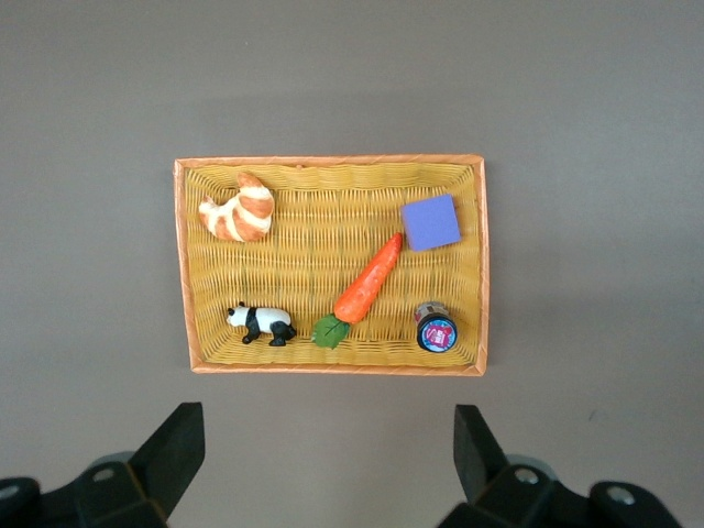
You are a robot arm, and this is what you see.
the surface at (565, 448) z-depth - 62.5 cm
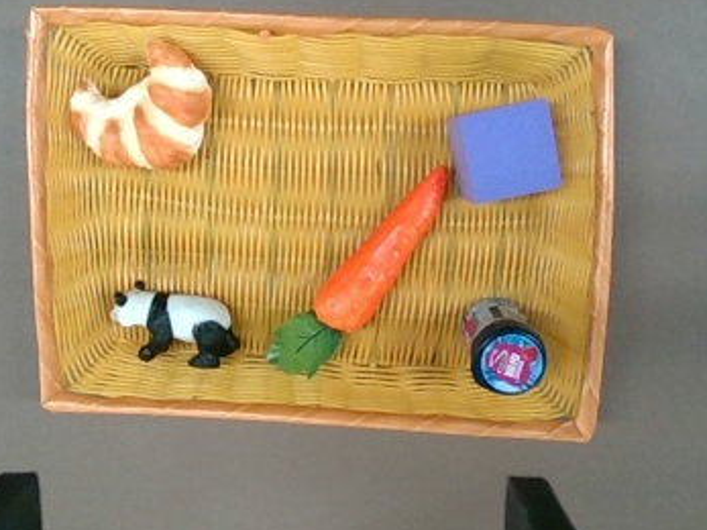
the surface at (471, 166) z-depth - 52.9 cm
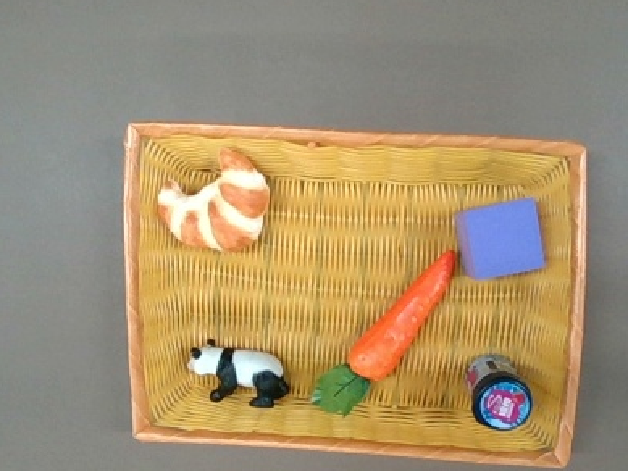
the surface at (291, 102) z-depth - 60.6 cm
